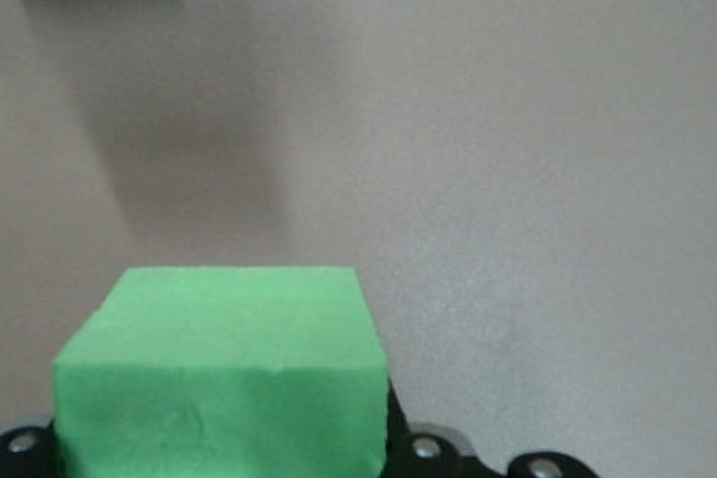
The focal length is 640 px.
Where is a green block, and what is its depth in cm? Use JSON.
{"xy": [219, 396], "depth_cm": 10.6}
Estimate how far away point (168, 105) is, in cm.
25.0
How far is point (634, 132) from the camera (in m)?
0.24
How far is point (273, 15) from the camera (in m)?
0.24
